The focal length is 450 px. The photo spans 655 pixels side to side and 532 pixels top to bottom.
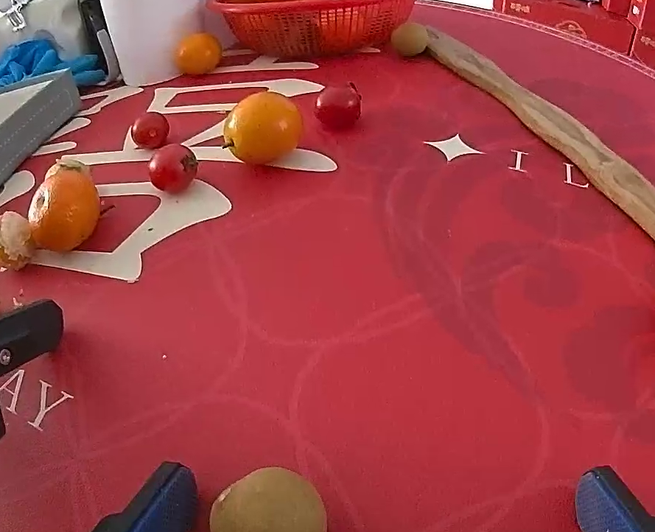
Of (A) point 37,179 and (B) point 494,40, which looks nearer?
(A) point 37,179

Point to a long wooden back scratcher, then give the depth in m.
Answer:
(639, 203), 0.162 m

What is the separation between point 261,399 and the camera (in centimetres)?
12.5

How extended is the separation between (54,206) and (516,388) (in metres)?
0.185

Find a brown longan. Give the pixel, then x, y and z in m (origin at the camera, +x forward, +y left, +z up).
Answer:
[268,521], at (0.080, 0.013, -0.050)

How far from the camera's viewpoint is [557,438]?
0.349ft

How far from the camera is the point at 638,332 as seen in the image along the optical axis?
12.6 centimetres

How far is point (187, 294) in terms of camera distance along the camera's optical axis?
6.17 inches

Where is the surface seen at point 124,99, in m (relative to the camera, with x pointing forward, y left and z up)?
(0.303, 0.154, 0.129)

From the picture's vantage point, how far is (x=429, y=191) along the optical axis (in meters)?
0.184

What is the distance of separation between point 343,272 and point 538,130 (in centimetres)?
13.6

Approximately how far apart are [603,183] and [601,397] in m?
0.108

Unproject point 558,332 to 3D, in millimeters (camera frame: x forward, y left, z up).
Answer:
(130, -73, -20)

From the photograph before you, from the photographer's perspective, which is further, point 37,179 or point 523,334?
point 37,179

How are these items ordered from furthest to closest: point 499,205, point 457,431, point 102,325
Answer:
point 499,205 → point 102,325 → point 457,431

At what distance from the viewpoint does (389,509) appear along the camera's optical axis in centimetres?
9.9

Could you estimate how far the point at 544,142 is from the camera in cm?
20.9

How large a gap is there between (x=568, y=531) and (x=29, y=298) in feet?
0.701

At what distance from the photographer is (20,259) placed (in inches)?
6.75
